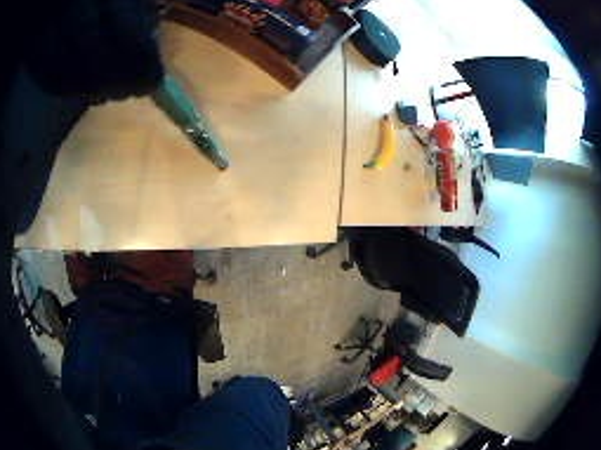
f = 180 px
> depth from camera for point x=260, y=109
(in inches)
11.9 in.
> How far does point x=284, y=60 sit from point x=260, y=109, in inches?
Just about 4.3 in.
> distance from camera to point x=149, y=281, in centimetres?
Roughly 37.1 cm from the viewpoint.
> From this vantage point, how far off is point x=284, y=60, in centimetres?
It's roughly 25.8 cm from the lens.
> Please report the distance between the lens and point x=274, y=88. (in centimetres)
Approximately 31.2 cm.
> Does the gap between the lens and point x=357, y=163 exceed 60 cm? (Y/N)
N.
